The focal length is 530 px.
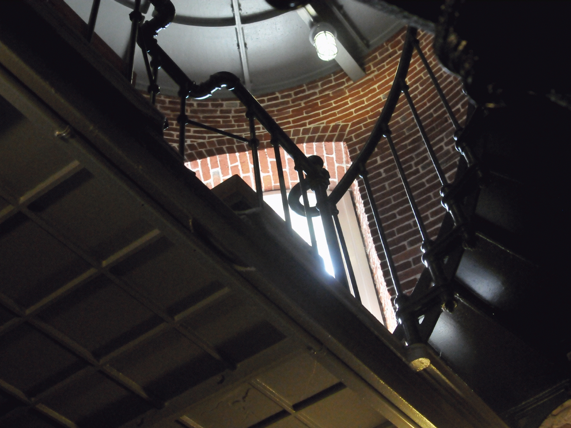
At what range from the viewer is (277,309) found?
1.96 m

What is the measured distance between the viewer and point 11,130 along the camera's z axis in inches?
63.0

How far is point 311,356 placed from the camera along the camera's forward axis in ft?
6.80

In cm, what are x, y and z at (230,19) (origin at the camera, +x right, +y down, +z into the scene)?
(-68, -239, 652)

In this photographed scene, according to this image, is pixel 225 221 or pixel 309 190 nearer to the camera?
pixel 225 221

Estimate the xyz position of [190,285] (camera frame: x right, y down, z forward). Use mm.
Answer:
(-347, 261, 1949)

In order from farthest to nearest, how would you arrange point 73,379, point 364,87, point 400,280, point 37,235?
point 364,87
point 400,280
point 73,379
point 37,235

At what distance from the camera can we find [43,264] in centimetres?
184

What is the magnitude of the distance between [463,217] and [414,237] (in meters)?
2.80

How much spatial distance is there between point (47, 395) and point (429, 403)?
63.0 inches

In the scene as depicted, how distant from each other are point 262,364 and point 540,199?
138cm

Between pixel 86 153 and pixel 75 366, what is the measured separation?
99 centimetres

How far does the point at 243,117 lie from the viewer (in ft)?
21.9

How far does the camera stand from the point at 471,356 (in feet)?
8.83

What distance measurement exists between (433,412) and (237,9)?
5.44 meters

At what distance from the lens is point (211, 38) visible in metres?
6.60

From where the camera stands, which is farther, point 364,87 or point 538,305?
point 364,87

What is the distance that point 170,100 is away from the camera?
6.56m

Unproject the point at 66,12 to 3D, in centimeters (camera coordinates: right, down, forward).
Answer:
(-83, -76, 203)

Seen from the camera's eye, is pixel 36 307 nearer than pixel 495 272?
Yes

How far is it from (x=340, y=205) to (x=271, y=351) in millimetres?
4226

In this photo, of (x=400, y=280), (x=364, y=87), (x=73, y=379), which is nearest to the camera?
(x=73, y=379)

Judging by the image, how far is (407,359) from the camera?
7.23 feet
